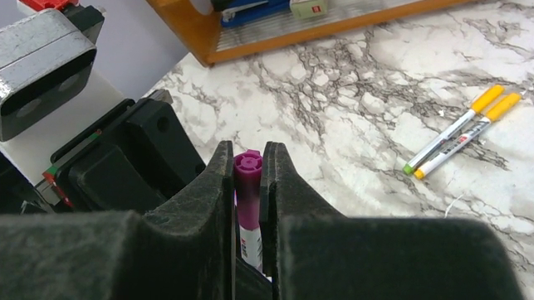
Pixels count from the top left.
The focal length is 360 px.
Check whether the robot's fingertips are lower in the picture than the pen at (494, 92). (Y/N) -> Y
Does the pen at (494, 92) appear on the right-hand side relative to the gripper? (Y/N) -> Y
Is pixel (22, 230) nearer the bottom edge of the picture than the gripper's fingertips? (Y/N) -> Y
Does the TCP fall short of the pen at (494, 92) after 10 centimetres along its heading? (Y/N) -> Y
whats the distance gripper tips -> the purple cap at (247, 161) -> about 1.8 centimetres
